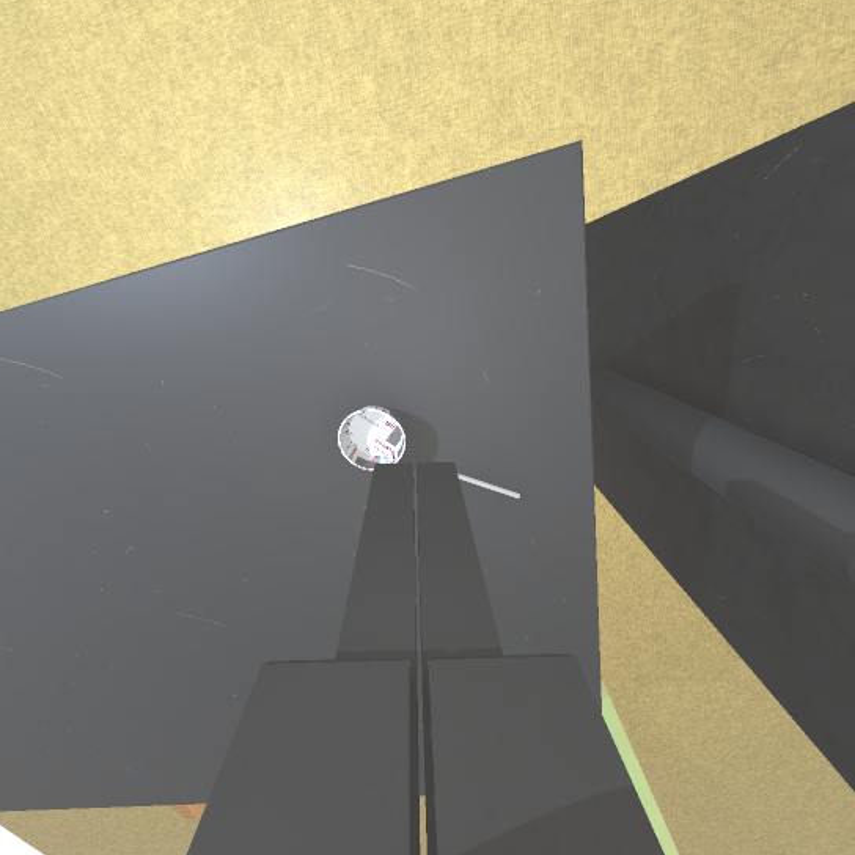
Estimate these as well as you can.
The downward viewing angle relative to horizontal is 67 degrees.
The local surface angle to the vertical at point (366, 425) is 90 degrees.
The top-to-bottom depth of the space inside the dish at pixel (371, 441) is 1.7 cm.
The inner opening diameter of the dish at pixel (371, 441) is 5.3 cm.
